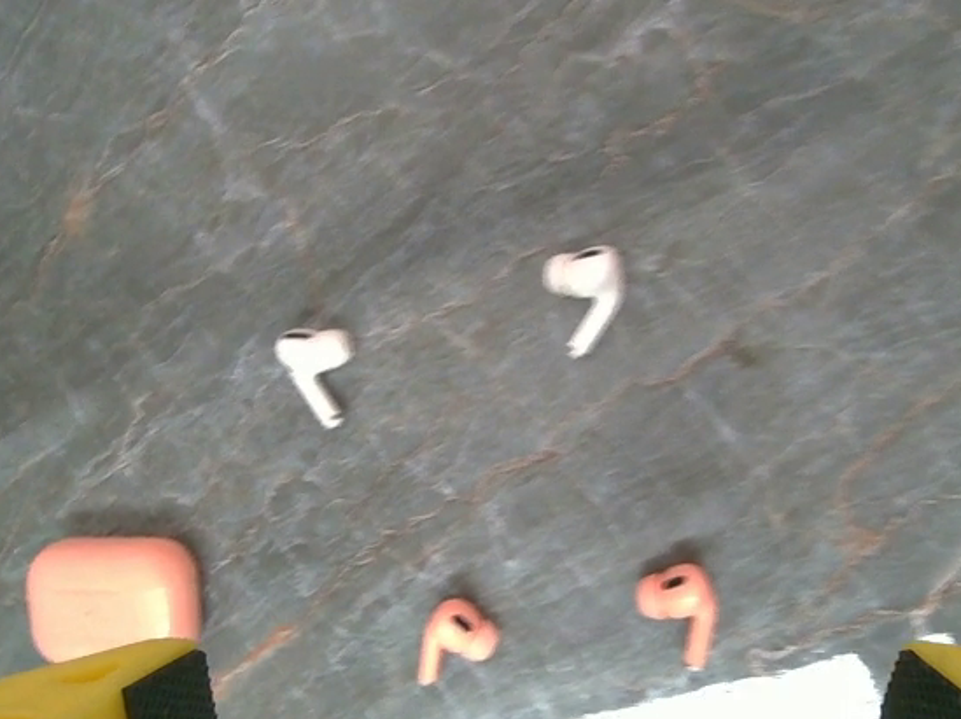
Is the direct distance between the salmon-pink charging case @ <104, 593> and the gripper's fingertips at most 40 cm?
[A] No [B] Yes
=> B
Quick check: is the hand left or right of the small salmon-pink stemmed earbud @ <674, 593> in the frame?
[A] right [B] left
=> B
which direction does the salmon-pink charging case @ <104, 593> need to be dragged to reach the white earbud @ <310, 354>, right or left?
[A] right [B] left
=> A
